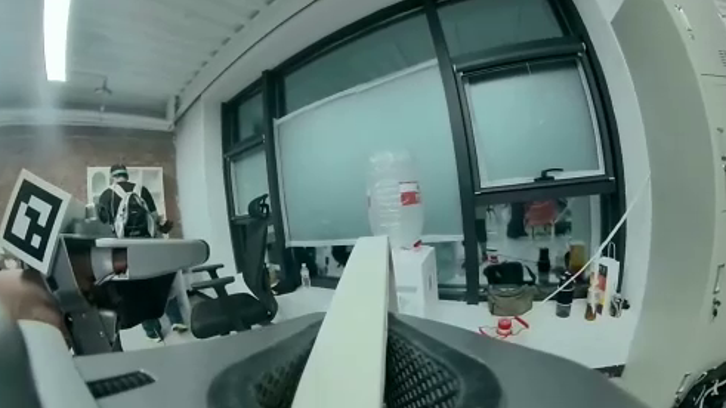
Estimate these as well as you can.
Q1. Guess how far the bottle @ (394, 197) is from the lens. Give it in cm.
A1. 93.9 centimetres

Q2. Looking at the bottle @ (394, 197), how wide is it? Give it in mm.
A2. 228 millimetres

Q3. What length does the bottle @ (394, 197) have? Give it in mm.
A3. 420 millimetres

